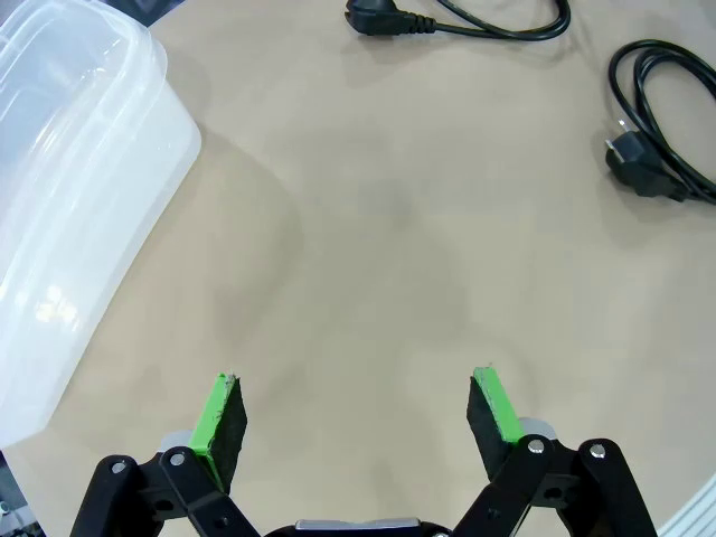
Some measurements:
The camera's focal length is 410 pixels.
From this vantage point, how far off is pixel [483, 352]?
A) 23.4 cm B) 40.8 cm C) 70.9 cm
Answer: A) 23.4 cm
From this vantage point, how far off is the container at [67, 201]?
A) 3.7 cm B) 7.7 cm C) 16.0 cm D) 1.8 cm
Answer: C) 16.0 cm
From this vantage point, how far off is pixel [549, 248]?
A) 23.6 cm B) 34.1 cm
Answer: A) 23.6 cm
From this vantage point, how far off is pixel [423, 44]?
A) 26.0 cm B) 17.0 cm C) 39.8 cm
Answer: A) 26.0 cm
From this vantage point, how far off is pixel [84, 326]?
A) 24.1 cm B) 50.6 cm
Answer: A) 24.1 cm
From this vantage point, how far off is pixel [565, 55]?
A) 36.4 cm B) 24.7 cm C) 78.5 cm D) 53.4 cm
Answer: B) 24.7 cm
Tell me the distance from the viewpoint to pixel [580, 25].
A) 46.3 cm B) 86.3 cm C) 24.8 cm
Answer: C) 24.8 cm
